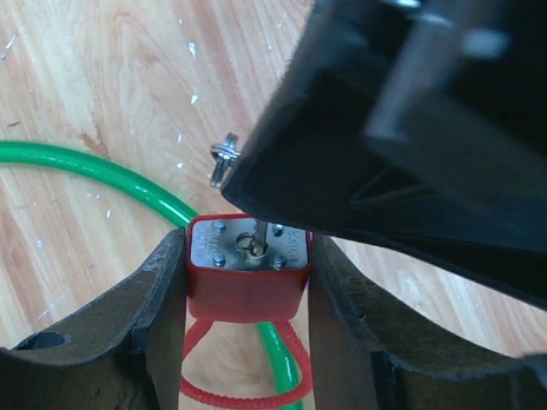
More than 3 cm between the camera and the surface at (149,364)?
Yes.
Let me know the depth of the surface at (152,350). Tell me briefly.
Close to 8.0 cm.
Compare the surface at (140,104) with the surface at (256,138): which one is closer to the camera? Tell me briefly.
The surface at (256,138).
How far would I have to move to get from the surface at (209,157) to the surface at (149,364) in a straight line? Tell me briefly.
Estimated: 19.2 cm.
